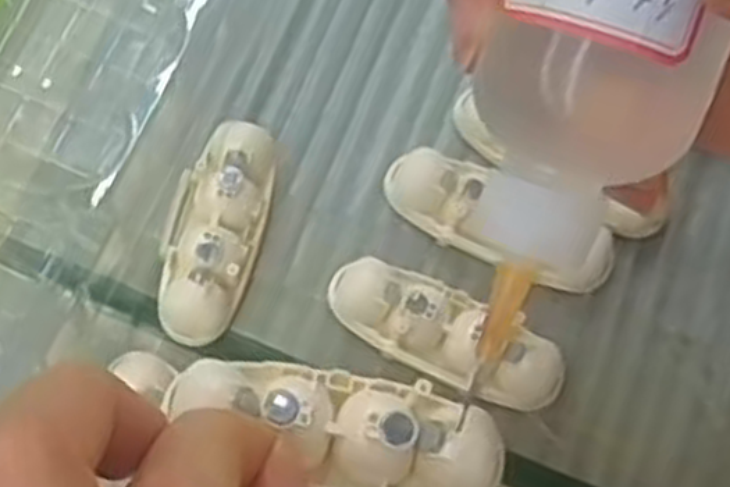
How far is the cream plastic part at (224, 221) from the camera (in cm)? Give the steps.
Edges: (250, 122), (181, 346)
Real size ≈ 6.5 cm
Size in pixels = √((250 − 181)² + (346 − 122)²) = 234 px
Focal length ≈ 1090 px
Depth = focal length × real size / size in pixels = 1090 × 6.5 / 234 = 30.3 cm
